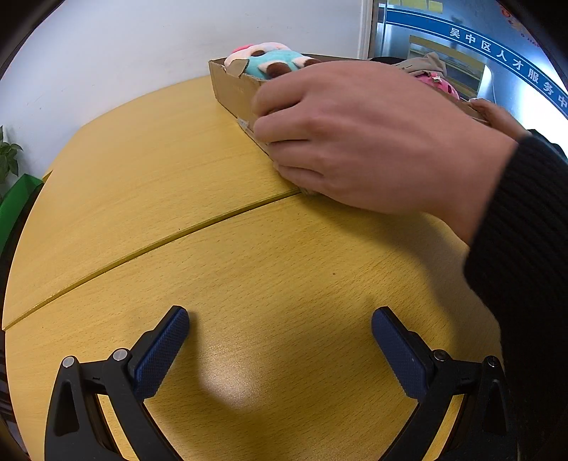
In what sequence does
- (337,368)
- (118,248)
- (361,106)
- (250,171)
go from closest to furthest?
(361,106), (337,368), (118,248), (250,171)

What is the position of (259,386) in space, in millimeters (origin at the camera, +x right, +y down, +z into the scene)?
(-11, 74, 96)

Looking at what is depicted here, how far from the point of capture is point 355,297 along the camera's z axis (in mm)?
125

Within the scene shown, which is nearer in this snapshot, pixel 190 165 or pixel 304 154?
pixel 304 154

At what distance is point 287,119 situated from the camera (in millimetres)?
109

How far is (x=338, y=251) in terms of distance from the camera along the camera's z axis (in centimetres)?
14.5

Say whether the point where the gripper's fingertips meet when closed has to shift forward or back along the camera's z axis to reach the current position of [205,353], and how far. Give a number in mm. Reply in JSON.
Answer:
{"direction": "back", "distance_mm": 26}

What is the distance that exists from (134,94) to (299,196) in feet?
2.747

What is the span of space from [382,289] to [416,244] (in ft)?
0.181

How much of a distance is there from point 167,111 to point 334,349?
48.5cm

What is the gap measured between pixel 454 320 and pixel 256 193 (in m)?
0.184

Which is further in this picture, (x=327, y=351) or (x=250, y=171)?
(x=250, y=171)

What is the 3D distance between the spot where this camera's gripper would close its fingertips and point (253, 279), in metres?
0.021

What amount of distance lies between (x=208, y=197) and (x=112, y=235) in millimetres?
97

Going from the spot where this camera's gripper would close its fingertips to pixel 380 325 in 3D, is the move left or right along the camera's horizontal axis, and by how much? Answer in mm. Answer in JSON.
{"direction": "right", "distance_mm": 52}

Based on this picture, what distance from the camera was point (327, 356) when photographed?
0.105 metres

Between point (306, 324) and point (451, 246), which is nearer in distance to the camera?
point (306, 324)

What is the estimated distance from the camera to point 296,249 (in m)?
0.145

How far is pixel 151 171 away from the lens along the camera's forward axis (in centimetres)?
20.6

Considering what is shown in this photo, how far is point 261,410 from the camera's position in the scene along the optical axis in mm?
87

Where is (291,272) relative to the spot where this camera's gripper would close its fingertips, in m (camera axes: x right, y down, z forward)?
(0.007, -0.017, 0.005)

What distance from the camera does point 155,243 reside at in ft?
0.484

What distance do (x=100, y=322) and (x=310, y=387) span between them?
145 mm

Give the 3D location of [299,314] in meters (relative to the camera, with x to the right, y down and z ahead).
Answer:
(0.011, 0.040, 0.119)

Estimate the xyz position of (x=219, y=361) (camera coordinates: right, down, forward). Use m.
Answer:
(-0.033, 0.064, 0.103)

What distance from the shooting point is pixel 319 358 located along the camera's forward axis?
10.4 cm

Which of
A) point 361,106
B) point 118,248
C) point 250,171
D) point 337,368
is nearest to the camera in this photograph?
point 361,106
